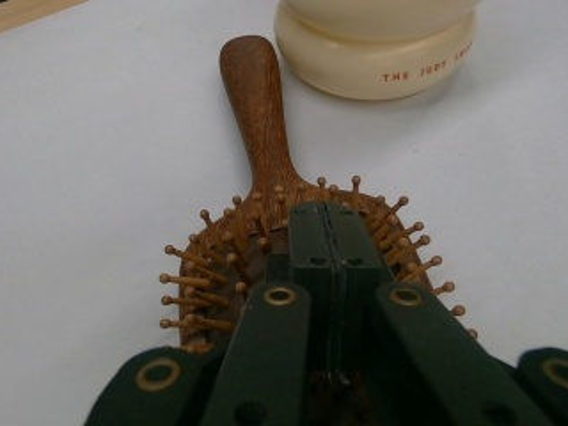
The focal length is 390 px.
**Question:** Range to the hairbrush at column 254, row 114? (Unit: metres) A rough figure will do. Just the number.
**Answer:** 0.17

